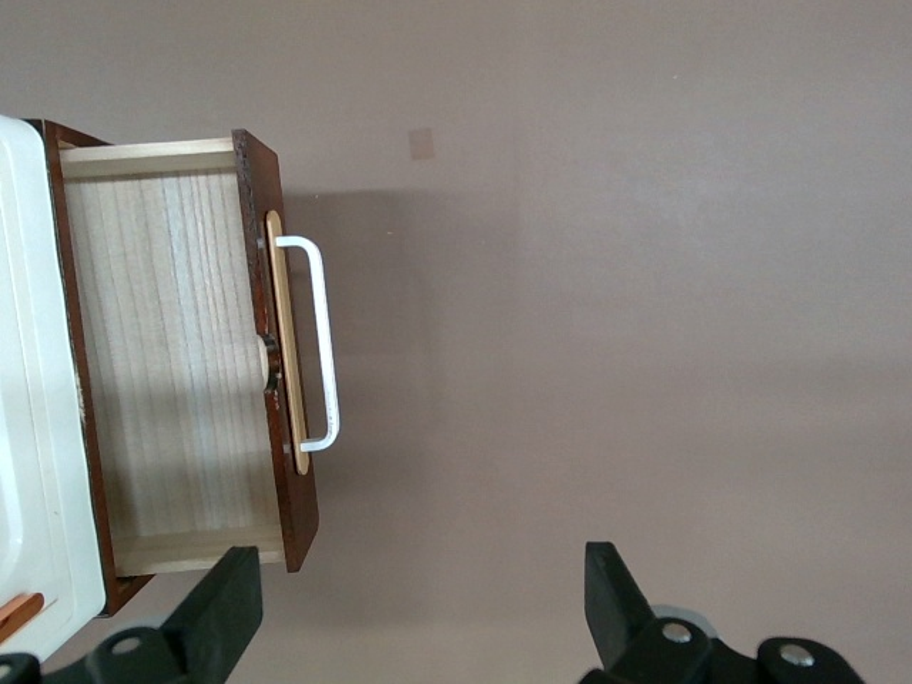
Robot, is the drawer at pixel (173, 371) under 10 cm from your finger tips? No
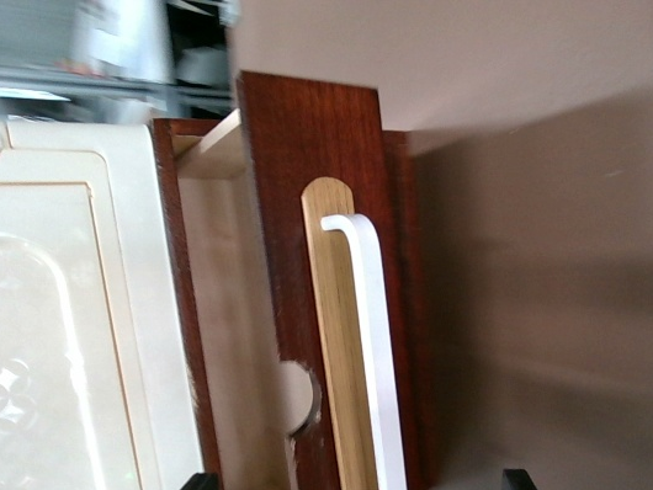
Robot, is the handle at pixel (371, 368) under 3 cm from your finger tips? No
